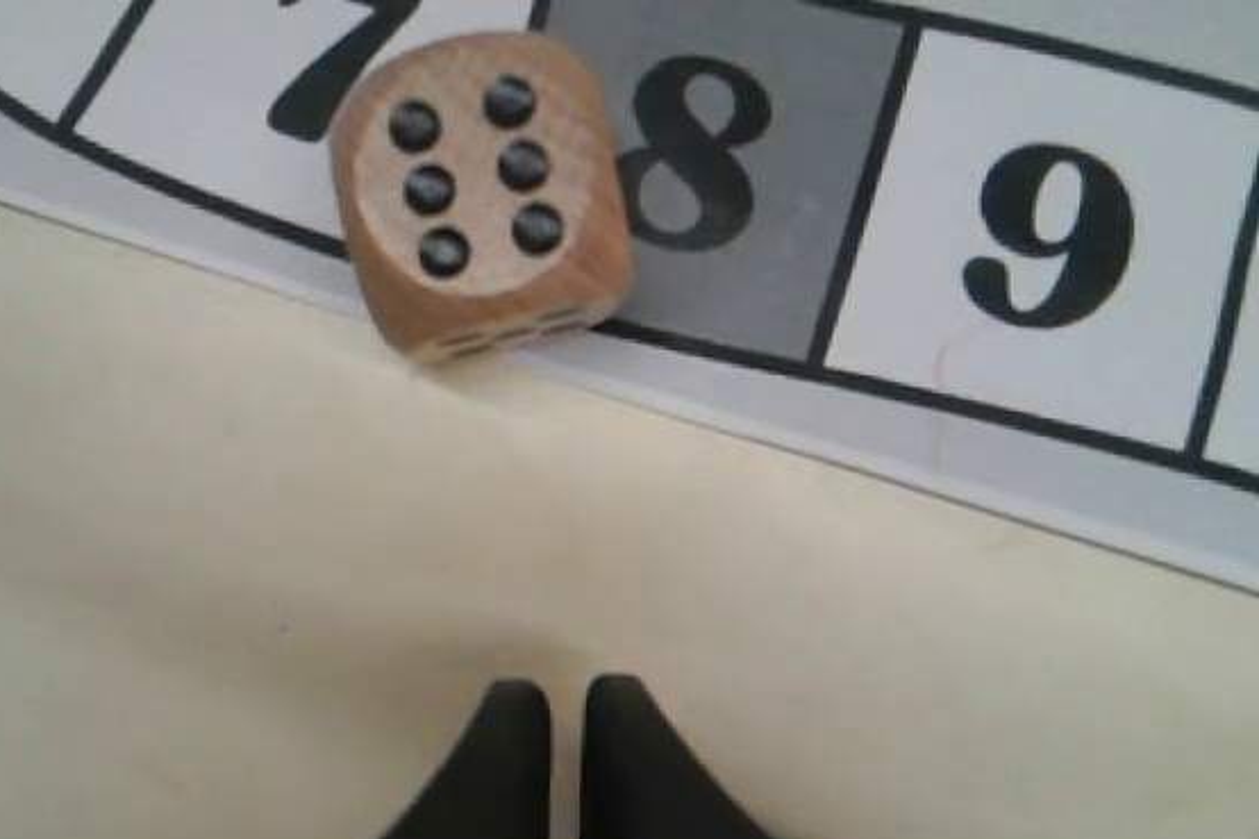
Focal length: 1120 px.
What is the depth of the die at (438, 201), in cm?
11.6
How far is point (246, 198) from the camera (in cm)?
14.5
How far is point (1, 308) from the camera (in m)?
0.15
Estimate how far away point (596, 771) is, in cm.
9.9
